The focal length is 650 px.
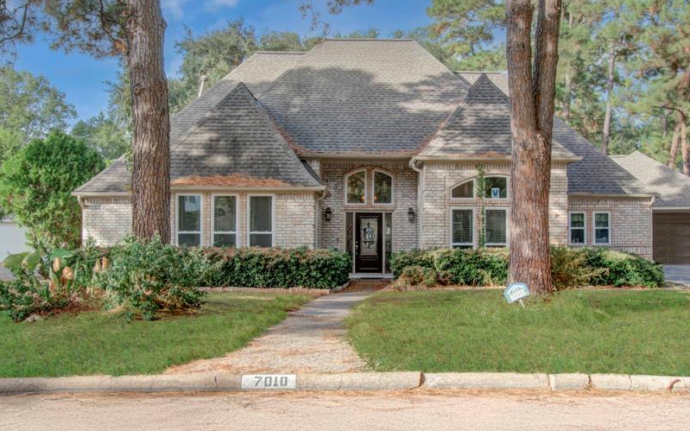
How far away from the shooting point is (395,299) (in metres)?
13.1

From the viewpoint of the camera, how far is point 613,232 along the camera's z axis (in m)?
21.6

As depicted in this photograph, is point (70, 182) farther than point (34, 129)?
No

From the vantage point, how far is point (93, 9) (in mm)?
16362

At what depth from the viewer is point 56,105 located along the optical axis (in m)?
74.3

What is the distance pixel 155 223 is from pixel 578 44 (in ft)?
107

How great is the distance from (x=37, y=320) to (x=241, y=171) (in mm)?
8787

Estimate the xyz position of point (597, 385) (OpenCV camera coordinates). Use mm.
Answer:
(2442, 1648, 6152)

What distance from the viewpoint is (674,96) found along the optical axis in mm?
33310

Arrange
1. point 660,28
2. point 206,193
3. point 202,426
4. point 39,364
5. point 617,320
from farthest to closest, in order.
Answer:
point 660,28, point 206,193, point 617,320, point 39,364, point 202,426

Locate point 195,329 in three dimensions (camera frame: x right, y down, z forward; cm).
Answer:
(-205, 157, 898)

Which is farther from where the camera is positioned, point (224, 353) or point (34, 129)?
point (34, 129)

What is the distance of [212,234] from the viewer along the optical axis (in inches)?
716

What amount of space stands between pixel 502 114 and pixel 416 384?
552 inches

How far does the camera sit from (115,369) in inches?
261

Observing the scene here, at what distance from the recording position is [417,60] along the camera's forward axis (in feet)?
77.1

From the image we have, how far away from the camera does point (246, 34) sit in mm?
49120

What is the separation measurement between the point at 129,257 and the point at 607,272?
11311mm

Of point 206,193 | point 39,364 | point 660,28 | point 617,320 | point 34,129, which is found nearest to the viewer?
point 39,364

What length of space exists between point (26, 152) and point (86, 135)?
2006 inches

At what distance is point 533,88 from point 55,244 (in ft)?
72.9

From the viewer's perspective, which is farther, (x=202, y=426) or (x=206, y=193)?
(x=206, y=193)

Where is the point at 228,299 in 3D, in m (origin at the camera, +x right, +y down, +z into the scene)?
(-2.32, 1.67, 12.96)
